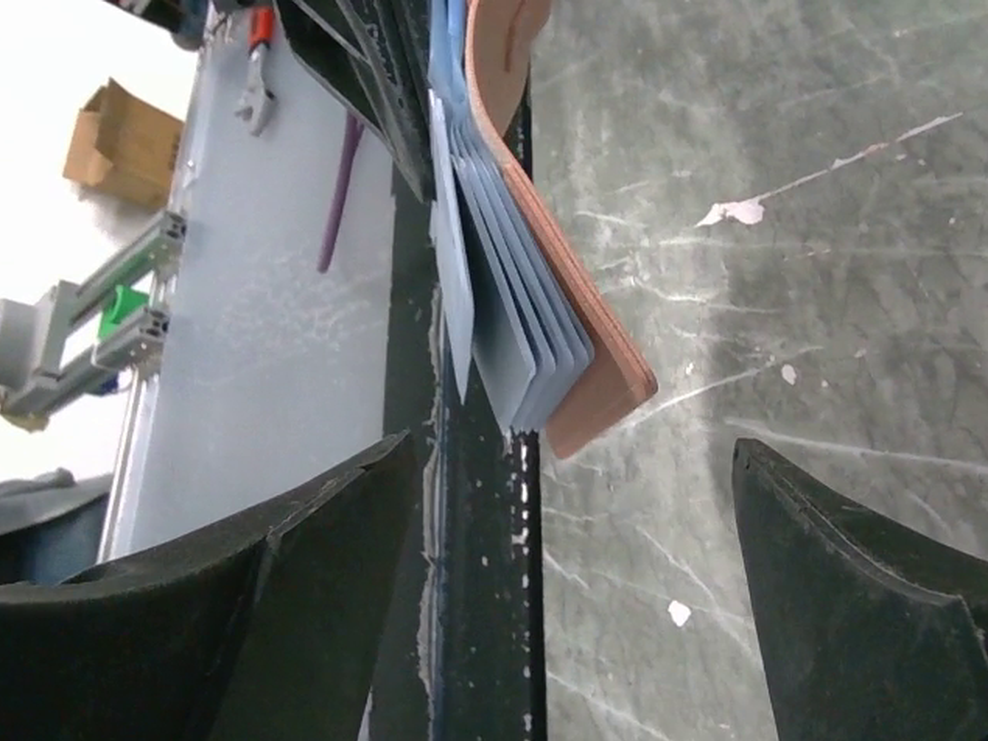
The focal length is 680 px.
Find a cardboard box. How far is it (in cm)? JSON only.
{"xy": [128, 133], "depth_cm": 233.2}
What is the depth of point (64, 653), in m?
0.053
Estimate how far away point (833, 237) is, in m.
0.276
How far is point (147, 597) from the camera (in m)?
0.063
